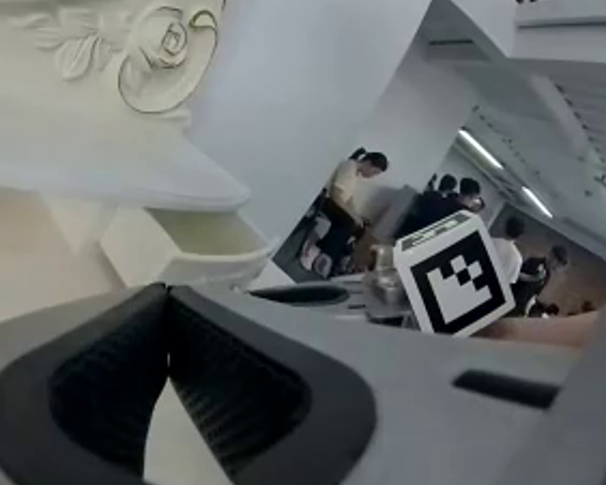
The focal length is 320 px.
[request] From this vantage point, how far off is pixel (x=56, y=286)?
[A] 7.6 in
[B] 12.6 in
[C] 4.6 in
[reply] [A]
[request] Could you estimate how far pixel (x=424, y=153) is from the camera?
[A] 257.6 in
[B] 398.7 in
[C] 166.4 in
[D] 107.5 in
[reply] [C]
[request] camera to pixel (x=312, y=329) distance pls
[A] 3.4 in
[B] 7.0 in
[C] 14.4 in
[D] 1.7 in
[reply] [A]
[request] What's the 3D distance pixel (x=424, y=153) to pixel (x=312, y=329)?
[A] 178.8 in
[B] 258.6 in
[C] 123.7 in
[reply] [A]
[request] Range to pixel (x=29, y=101)?
[A] 11.3 in
[B] 4.2 in
[C] 6.9 in
[reply] [C]
[request] need distance pixel (x=405, y=52) to pixel (x=29, y=101)
[A] 7.7 in
[B] 14.9 in
[C] 29.0 in
[reply] [C]
